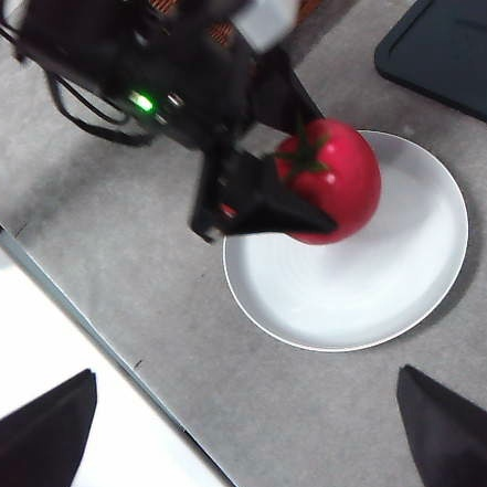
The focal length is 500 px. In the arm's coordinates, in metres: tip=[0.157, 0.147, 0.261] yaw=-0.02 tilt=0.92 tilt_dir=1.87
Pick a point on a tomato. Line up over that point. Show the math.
Tomato: at (334, 176)
Where the gripper would land: (388, 475)
Error right in the picture ≈ 0.002 m
Error up in the picture ≈ 0.160 m
Picture right, in the arm's axes = (cos(yaw), sin(yaw)) = (cos(-0.02), sin(-0.02)) = (1.000, -0.020)
Picture up, in the arm's axes = (-sin(yaw), cos(yaw)) = (0.020, 1.000)
Move = error right · picture right + error up · picture up = 0.002 · (1.000, -0.020) + 0.160 · (0.020, 1.000) = (0.005, 0.160) m
Goal = tip + move = (0.157, 0.147) + (0.005, 0.160) = (0.162, 0.307) m
Distance to move = √(0.005² + 0.160²) = 0.160 m
Lined up before moving (within 0.02 m)? 0.160 ≥ 0.02, so no
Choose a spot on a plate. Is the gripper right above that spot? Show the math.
Plate: at (382, 287)
Where the gripper would land: (388, 475)
Error right in the picture ≈ 0.012 m
Error up in the picture ≈ 0.126 m
Picture right, in the arm's axes = (cos(yaw), sin(yaw)) = (cos(-0.02), sin(-0.02)) = (1.000, -0.020)
Picture up, in the arm's axes = (-sin(yaw), cos(yaw)) = (0.020, 1.000)
Move = error right · picture right + error up · picture up = 0.012 · (1.000, -0.020) + 0.126 · (0.020, 1.000) = (0.015, 0.126) m
Goal = tip + move = (0.157, 0.147) + (0.015, 0.126) = (0.172, 0.273) m
Distance to move = √(0.015² + 0.126²) = 0.127 m
Lined up (within 0.02 m)? 0.127 ≥ 0.02, so no
